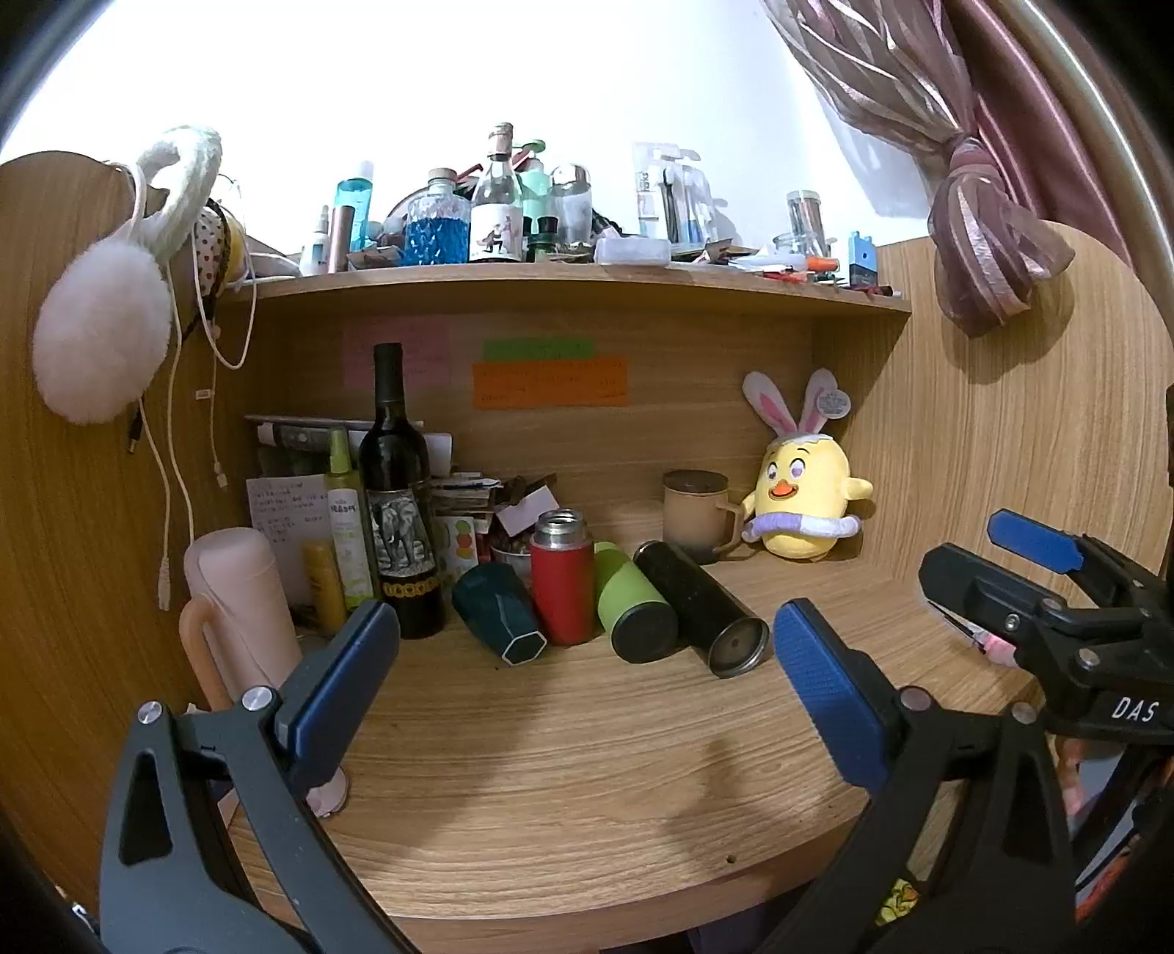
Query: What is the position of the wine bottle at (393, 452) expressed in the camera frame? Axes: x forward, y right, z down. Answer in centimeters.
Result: (39.4, -18.1, -2.3)
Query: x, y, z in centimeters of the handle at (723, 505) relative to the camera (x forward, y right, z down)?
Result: (57.7, 18.0, 3.7)
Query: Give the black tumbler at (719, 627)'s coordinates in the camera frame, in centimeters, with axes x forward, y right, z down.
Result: (35.8, 11.2, 12.8)
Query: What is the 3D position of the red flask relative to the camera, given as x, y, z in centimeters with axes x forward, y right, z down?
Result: (40.5, -2.4, 6.5)
